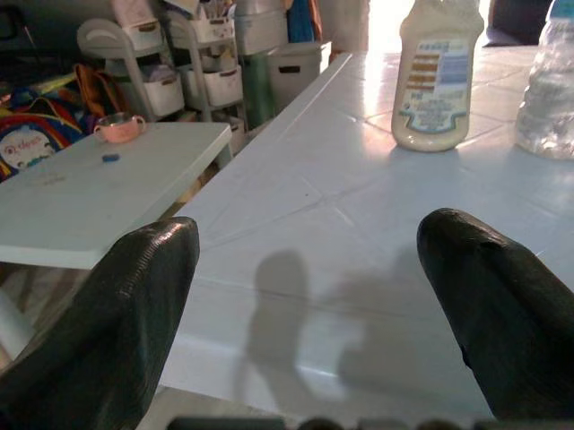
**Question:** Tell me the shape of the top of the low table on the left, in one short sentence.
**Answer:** It looks rectangular, with a rounded corner.

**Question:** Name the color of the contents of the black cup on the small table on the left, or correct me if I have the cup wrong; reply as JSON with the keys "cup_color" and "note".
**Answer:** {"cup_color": "pink", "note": "The cup on the small table is pinkish, not black, and its contents can't be made out."}

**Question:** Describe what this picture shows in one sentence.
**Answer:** Two dark gripper fingers reach toward a shiny pale table with a bottle of cream-colored contents and a clear bottle on it, while a smaller table, a colorful bag and a storage cart stand in the background.

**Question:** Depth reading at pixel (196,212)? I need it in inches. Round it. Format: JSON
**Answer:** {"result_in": 10}

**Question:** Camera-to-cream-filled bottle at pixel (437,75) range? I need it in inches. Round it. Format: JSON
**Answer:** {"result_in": 11}

